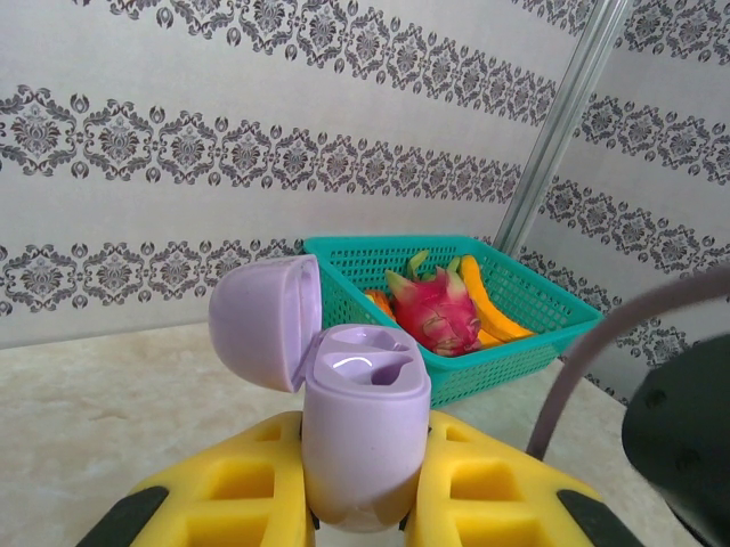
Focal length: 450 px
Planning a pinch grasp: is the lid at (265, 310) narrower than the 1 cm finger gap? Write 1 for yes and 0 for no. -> 0
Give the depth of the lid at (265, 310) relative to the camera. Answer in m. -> 0.082 m
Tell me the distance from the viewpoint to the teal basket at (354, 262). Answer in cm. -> 61.2 cm
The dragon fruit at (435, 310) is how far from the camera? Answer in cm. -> 52.9 cm
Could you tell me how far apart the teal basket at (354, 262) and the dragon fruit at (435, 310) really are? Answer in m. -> 0.140 m
